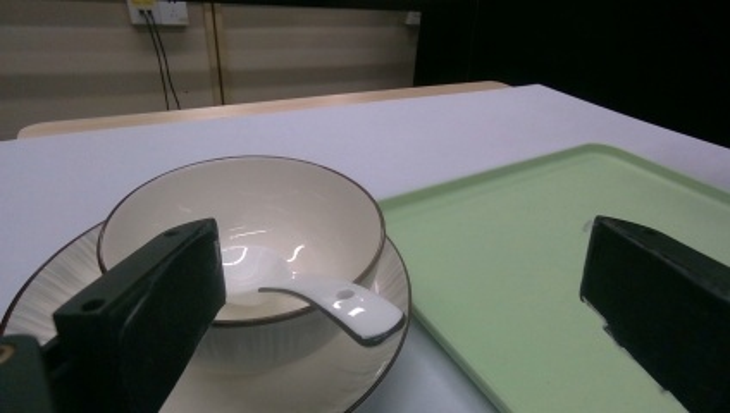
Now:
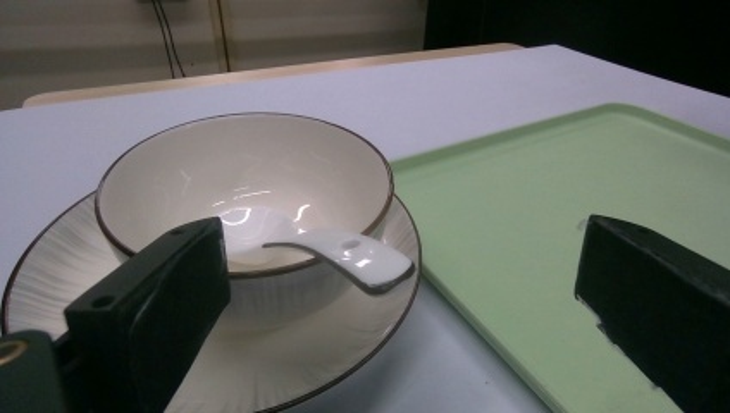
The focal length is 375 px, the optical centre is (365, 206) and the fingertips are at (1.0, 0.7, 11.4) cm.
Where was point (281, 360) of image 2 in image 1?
[273, 402]
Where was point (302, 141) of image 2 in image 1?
[297, 184]
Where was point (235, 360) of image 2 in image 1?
[227, 401]
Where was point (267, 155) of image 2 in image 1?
[264, 196]
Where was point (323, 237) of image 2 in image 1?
[317, 283]
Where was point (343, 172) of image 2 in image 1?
[337, 215]
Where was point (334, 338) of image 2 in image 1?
[326, 380]
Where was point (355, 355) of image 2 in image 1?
[346, 398]
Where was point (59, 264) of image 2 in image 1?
[52, 303]
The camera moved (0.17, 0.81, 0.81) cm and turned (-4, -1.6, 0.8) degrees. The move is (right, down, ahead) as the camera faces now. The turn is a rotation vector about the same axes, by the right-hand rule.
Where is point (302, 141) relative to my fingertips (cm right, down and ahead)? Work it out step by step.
In image 1: (297, 184)
Lens distortion: small
Corrected for the turn = (297, 184) rotated by (4, 1.6, -0.8) degrees = (307, 159)
Shift in y = 159 − 141 = 18 px
Pixels from centre = 159 − 206 = -47 px
Depth = (focal length × move down − pixels from centre × move ahead) / shift = (375 × 0.81 − (-47) × 0.81) / 18 = (303.75 − (-38.07)) / 18 = 341.82 / 18 = 19.0 cm
Right of the camera = (x − centre x) × depth / focal length = (302 − 365) × 19.0 / 375 = -3.2 cm
Down from the camera = (y − centre y) × depth / focal length = (141 − 206) × 19.0 / 375 = -3.3 cm
Offset = (right, down, depth) − fingertips = (-3.2, -3.3, 19.0) − (1.0, 0.7, 11.4) = (-4.2, -4.0, 7.6) cm
Between the fingers? no
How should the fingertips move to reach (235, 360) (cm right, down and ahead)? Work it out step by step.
In image 1: (227, 401)
Lens distortion: small
Corrected for the turn = (227, 401) rotated by (4, 1.6, -0.8) degrees = (245, 369)
Shift in x = 245 − 235 = 10 px
Pixels from centre = 245 − 365 = -120 px
Depth = (focal length × move right − pixels from centre × move ahead) / shift = (375 × 0.17 − (-120) × 0.81) / 10 = (63.75 − (-97.2)) / 10 = 160.95 / 10 = 16.1 cm
Right of the camera = (x − centre x) × depth / focal length = (235 − 365) × 16.1 / 375 = -5.6 cm
Down from the camera = (y − centre y) × depth / focal length = (360 − 206) × 16.1 / 375 = 6.6 cm
Offset = (right, down, depth) − fingertips = (-5.6, 6.6, 16.1) − (1.0, 0.7, 11.4) = (-6.6, 5.9, 4.7) cm
Between the fingers? no
